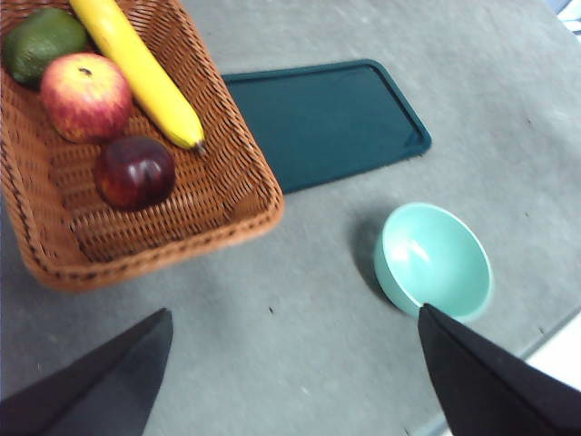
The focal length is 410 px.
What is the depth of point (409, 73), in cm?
62.0
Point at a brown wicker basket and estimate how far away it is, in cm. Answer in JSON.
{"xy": [231, 194], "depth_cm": 39.0}
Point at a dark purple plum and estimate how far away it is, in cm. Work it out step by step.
Position in the image: (134, 172)
Edge pixels: (135, 136), (135, 211)
Apparent size = 211 - 136 = 75 px
True size: about 6.0 cm
Distance from the camera = focal length * true size / apparent size = 410 * 6.0 / 75 = 32.8 cm
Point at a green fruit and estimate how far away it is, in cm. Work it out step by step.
Position in the image: (41, 41)
Edge pixels: (9, 72), (75, 19)
Apparent size = sqrt((75 - 9)^2 + (72 - 19)^2) = 85 px
True size: about 7.4 cm
Distance from the camera = focal length * true size / apparent size = 410 * 7.4 / 85 = 35.7 cm
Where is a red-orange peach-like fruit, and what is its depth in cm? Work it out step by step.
Position in the image: (86, 95)
Edge pixels: (48, 115), (125, 79)
Apparent size = sqrt((125 - 48)^2 + (115 - 79)^2) = 85 px
True size: about 6.8 cm
Distance from the camera = focal length * true size / apparent size = 410 * 6.8 / 85 = 32.8 cm
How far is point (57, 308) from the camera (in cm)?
31.7
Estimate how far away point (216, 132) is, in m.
0.40
